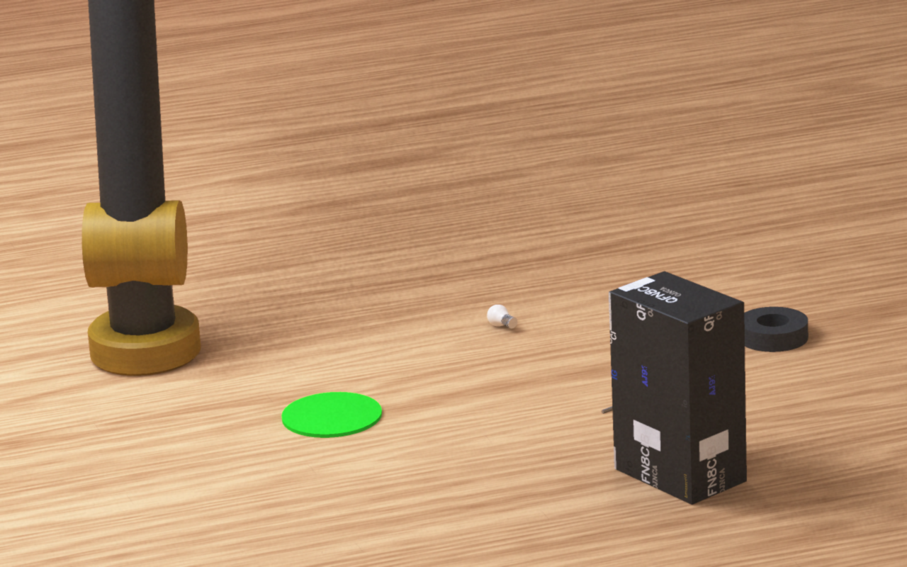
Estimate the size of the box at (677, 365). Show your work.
True size: about 19.7 cm
Opposite edges: (676, 275), (679, 499)
Size in the image = sqrt((679 - 676)^2 + (499 - 275)^2) = 224 px
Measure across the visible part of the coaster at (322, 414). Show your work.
True size: about 9.5 cm
Opposite edges: (281, 414), (381, 414)
Size in the image = 381 - 281 = 100 px
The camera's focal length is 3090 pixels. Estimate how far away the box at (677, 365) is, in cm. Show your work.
Distance from the camera = focal length * true size / size in the image = 3090 * 19.7 / 224 = 271.8 cm
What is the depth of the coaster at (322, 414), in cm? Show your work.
Distance from the camera = focal length * true size / size in the image = 3090 * 9.5 / 100 = 293.6 cm
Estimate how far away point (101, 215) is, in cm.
300.2
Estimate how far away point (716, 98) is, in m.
3.705
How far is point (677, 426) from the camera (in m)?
2.693
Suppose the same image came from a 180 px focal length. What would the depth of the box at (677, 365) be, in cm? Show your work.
Distance from the camera = focal length * true size / size in the image = 180 * 19.7 / 224 = 15.8 cm
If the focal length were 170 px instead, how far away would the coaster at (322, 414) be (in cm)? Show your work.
Distance from the camera = focal length * true size / size in the image = 170 * 9.5 / 100 = 16.1 cm
